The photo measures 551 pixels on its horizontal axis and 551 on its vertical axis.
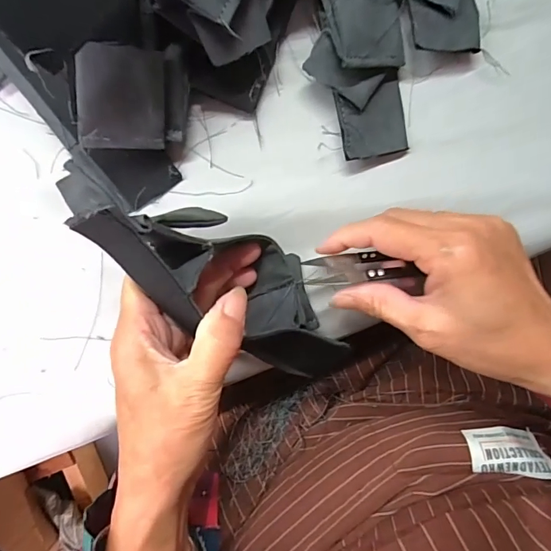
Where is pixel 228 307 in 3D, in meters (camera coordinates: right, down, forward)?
(-0.023, 0.016, 0.206)

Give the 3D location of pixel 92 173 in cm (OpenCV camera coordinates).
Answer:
(-7.7, -4.3, 18.1)

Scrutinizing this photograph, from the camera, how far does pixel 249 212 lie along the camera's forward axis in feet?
0.88

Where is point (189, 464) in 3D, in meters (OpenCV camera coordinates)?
(-0.042, 0.093, 0.206)

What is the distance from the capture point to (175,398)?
202mm

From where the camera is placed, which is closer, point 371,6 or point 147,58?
point 147,58

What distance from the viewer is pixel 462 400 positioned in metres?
0.32

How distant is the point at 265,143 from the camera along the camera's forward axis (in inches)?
10.79

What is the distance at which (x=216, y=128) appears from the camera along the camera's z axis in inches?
10.65

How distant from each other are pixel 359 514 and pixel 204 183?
0.23m

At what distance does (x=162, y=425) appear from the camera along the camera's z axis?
20.0 centimetres

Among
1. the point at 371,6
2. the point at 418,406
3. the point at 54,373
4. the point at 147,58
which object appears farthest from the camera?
the point at 418,406

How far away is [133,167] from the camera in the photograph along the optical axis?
27.2 cm

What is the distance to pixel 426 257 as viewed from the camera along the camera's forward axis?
206 millimetres

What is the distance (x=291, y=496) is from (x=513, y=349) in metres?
0.18

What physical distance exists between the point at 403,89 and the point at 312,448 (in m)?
0.27

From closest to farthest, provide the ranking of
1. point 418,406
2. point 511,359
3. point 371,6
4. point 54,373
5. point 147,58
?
point 511,359, point 147,58, point 371,6, point 54,373, point 418,406

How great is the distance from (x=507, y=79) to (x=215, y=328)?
0.798ft

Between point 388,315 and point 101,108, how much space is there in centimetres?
19.4

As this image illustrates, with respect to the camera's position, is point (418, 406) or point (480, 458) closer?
point (480, 458)

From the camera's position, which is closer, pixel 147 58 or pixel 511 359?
pixel 511 359

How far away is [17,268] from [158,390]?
143 mm

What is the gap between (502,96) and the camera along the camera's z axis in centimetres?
27.1
